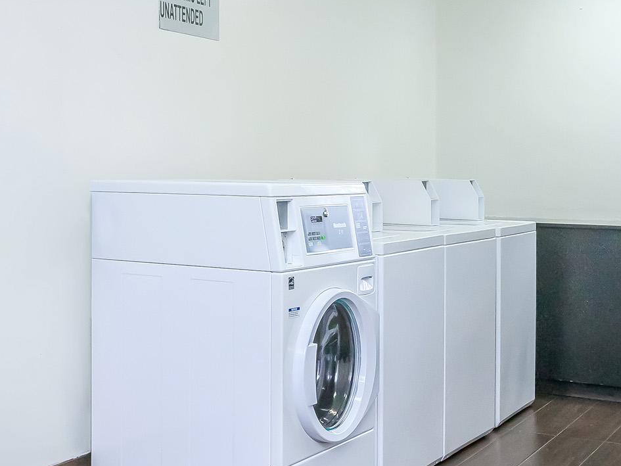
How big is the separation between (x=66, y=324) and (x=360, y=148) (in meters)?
2.52

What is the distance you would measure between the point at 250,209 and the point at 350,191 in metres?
0.55

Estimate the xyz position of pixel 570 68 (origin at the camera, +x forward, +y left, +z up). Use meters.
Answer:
(6.16, -1.44, 0.92)

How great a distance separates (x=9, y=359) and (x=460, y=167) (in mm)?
3926

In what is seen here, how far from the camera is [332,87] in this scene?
5145 millimetres

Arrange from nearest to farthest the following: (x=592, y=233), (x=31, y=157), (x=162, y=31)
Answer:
(x=31, y=157) < (x=162, y=31) < (x=592, y=233)

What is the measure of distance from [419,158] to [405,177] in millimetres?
469

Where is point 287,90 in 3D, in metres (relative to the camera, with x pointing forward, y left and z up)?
(4.70, 0.11, 0.63)

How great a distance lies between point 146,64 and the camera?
3.68 meters

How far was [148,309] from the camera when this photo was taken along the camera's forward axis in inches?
127

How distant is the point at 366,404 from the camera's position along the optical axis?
340 centimetres

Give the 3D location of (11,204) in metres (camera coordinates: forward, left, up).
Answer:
(3.05, 0.89, 0.08)

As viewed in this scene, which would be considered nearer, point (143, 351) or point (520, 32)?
point (143, 351)

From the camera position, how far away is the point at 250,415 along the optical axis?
303 centimetres

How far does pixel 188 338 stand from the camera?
3.14 m

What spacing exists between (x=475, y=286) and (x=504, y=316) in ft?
1.40

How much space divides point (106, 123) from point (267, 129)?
116 cm

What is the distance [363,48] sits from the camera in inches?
216

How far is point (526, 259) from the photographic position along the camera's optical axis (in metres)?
5.13

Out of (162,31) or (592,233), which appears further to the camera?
(592,233)

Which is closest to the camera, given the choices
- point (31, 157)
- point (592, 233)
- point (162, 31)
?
point (31, 157)

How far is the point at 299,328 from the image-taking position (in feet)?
10.0
